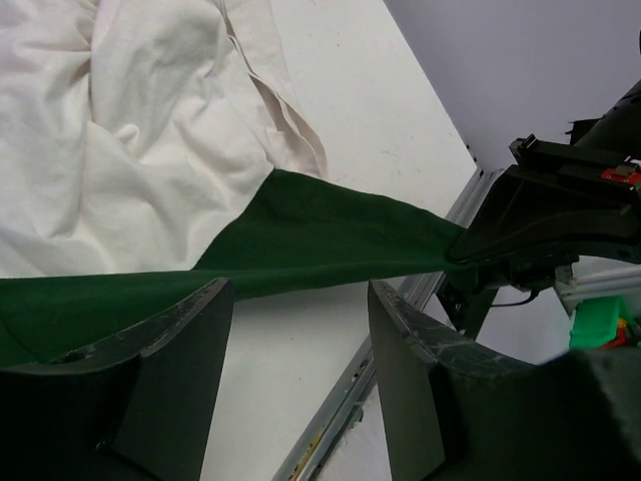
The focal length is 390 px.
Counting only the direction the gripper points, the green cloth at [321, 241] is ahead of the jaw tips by 6in.
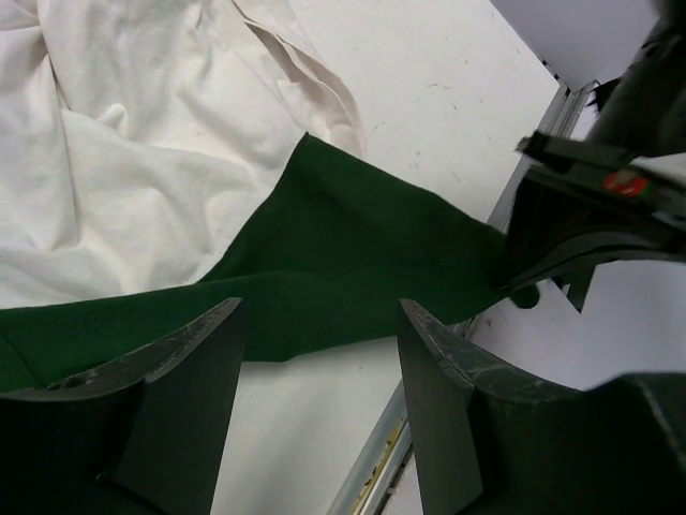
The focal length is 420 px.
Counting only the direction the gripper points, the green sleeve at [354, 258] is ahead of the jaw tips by 5in.
